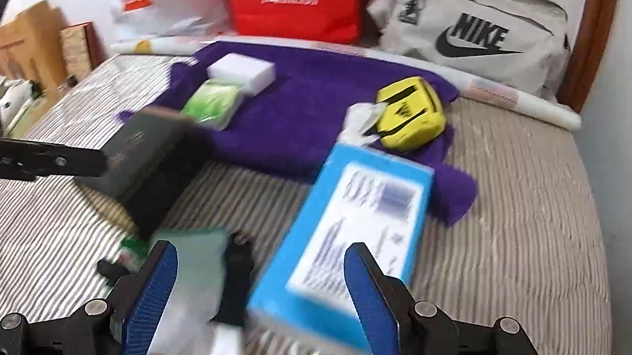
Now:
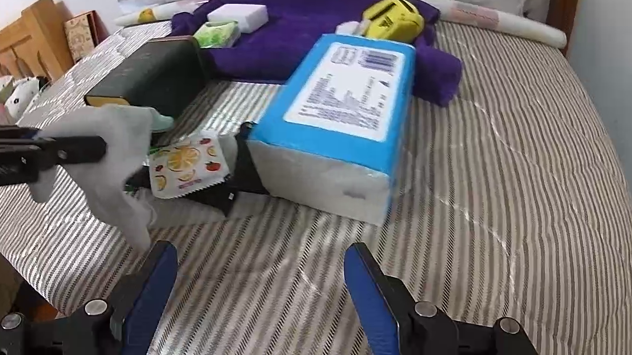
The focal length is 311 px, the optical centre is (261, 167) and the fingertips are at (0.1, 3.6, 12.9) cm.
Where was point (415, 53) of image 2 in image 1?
[433, 177]
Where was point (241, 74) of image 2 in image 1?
[241, 162]
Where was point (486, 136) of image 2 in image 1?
[485, 262]
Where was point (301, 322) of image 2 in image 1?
out of view
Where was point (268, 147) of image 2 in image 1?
[267, 316]
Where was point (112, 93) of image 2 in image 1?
[104, 188]
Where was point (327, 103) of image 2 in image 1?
[335, 268]
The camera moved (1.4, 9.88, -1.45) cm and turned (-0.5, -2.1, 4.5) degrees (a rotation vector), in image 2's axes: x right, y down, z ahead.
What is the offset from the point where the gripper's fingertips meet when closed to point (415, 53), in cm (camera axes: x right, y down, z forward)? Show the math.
In image 1: (433, 177)
Lens distortion: too large to triangulate
Estimated depth ≈ 24.6 cm
Right of the camera ≈ 14.2 cm
Down from the camera ≈ -10.5 cm
From the fingertips = (right, down, depth) − fingertips = (14.2, -10.5, 24.6) − (0.1, 3.6, 12.9) = (14.1, -14.1, 11.7) cm
Between the fingers? no
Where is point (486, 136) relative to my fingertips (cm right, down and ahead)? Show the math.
In image 1: (485, 262)
Lens distortion: too large to triangulate
Estimated depth ≈ 22.9 cm
Right of the camera ≈ 20.8 cm
Down from the camera ≈ -2.8 cm
From the fingertips = (right, down, depth) − fingertips = (20.8, -2.8, 22.9) − (0.1, 3.6, 12.9) = (20.7, -6.4, 10.0) cm
Between the fingers? no
